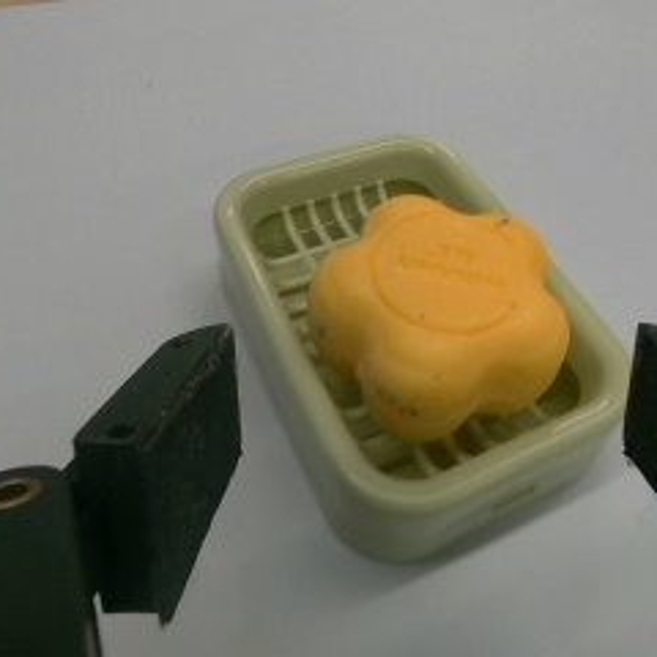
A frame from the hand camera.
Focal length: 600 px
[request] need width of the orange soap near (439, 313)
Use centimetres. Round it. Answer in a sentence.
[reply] Measured across, the orange soap near (439, 313) comes to 6 cm.
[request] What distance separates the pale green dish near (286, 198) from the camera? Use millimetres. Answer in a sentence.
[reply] Measured from the camera, the pale green dish near (286, 198) is 192 mm away.
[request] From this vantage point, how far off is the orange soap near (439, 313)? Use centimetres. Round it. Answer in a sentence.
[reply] Relative to the camera, the orange soap near (439, 313) sits at a depth of 14 cm.
